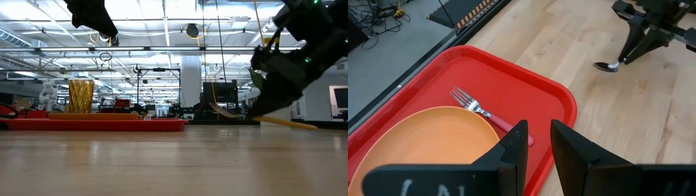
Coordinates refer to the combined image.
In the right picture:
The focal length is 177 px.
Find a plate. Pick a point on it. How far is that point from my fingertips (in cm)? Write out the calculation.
Where the fingertips would meet: pixel (539, 130), depth ≈ 11.0 cm
Plate: pixel (424, 135), depth ≈ 33.5 cm
Forward = object depth - fingertip depth = 33.5 - 11.0 = 22.5 cm
Right of the fingertips ≈ -20.0 cm
Down from the fingertips ≈ 5.0 cm
Distance = √(forward² + right² + down²) = √(22.5² + (-20.0)² + 5.0²) = 30.5 cm
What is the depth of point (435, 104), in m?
0.391
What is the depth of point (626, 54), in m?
0.366
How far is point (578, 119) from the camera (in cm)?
34.8
